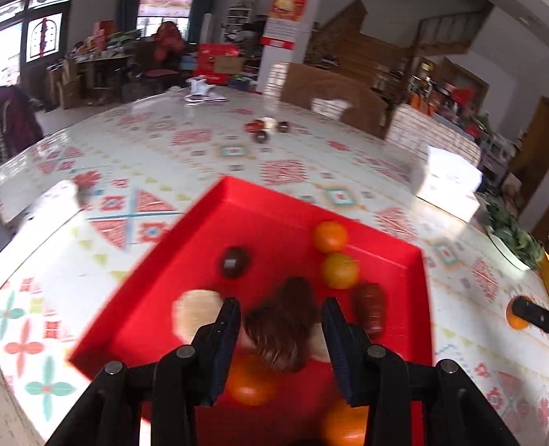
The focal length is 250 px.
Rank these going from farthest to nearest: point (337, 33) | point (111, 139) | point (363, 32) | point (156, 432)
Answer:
point (363, 32), point (337, 33), point (111, 139), point (156, 432)

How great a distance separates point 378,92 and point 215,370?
3628mm

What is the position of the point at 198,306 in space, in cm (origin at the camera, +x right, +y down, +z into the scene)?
(-5.2, 5.5, 15.7)

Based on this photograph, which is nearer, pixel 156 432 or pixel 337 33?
pixel 156 432

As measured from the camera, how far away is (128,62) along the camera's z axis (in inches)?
94.42

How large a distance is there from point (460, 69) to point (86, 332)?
17.205 feet

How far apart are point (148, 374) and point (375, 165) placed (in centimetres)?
52.3

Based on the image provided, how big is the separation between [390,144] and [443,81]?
114.29 inches

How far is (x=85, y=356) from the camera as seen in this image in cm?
10.9

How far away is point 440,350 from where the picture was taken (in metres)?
0.185

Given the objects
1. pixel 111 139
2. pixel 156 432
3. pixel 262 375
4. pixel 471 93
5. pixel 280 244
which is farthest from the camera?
pixel 471 93

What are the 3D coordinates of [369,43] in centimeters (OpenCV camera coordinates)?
(160.4, -314.4, 326.1)

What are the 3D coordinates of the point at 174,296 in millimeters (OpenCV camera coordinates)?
(-81, 58, 183)

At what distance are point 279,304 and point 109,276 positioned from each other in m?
0.152

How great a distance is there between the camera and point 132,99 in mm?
2664

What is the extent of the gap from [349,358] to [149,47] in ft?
12.382

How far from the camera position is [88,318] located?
0.150 metres

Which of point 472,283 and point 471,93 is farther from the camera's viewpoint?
point 471,93

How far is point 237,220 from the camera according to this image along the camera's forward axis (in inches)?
10.44

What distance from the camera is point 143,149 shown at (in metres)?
0.359

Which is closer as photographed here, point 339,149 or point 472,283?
point 472,283

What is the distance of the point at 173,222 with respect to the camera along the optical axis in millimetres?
250

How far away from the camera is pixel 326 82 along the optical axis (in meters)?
0.826
